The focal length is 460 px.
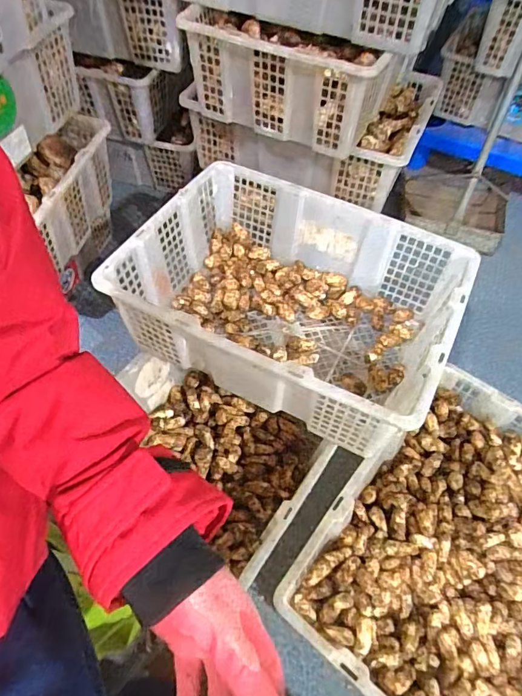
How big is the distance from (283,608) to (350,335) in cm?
43.0

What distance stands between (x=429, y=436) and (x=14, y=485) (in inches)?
24.74

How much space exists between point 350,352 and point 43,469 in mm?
554

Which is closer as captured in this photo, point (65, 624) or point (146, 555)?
point (146, 555)

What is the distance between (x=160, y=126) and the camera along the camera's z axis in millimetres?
1145

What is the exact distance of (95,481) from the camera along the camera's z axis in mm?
312

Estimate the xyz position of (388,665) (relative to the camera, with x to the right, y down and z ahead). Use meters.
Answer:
(0.159, 0.395, 0.570)

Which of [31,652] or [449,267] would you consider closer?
[31,652]

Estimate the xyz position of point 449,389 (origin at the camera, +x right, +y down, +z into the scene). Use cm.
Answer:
(32.2, 7.1, 78.5)

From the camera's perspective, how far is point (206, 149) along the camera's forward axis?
3.376 ft

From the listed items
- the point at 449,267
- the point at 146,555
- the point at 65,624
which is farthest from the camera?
the point at 449,267

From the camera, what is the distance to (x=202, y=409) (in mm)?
845

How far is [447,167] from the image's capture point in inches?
50.95

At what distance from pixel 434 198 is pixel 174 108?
2.444 feet

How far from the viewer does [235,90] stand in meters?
0.808

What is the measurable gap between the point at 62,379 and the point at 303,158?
77.1 cm

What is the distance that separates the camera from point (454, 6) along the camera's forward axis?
1.373m

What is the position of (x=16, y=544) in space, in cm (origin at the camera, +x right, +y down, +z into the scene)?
(-16.2, 13.1, 30.3)

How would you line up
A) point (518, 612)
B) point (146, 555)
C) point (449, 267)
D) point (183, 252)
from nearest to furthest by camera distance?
point (146, 555)
point (518, 612)
point (449, 267)
point (183, 252)

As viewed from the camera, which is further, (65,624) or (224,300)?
(224,300)

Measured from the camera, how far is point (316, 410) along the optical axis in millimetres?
620

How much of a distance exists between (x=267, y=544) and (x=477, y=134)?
3.954ft

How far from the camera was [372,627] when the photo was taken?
60.6 centimetres
